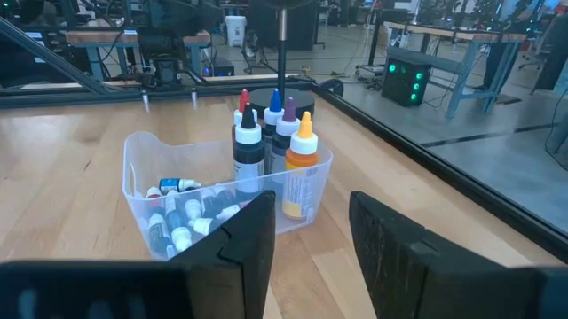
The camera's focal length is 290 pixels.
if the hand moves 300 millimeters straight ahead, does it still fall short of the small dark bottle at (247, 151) Nope.
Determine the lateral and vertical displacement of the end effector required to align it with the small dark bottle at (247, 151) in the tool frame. 1.9 inches left / 1.6 inches down.
